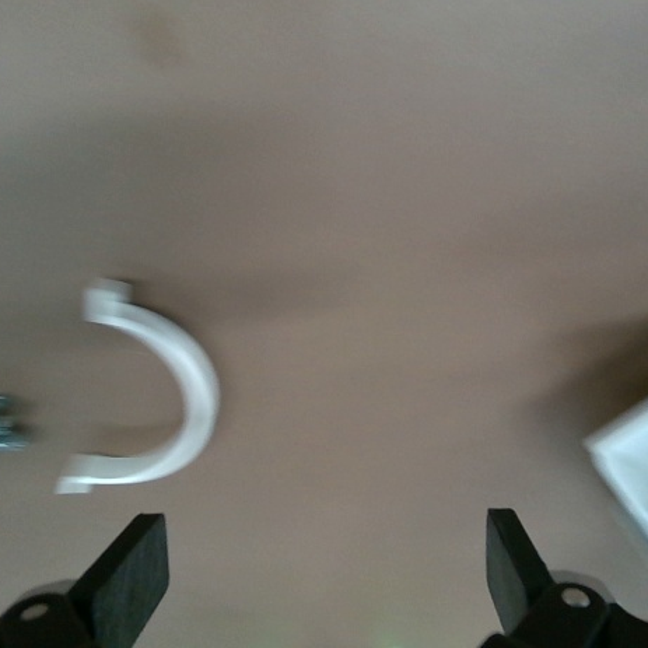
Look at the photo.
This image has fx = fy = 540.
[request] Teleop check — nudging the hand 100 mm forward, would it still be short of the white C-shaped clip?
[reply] Yep.
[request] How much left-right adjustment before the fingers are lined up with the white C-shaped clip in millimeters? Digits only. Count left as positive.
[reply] +174
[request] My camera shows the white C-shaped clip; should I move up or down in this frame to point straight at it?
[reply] up
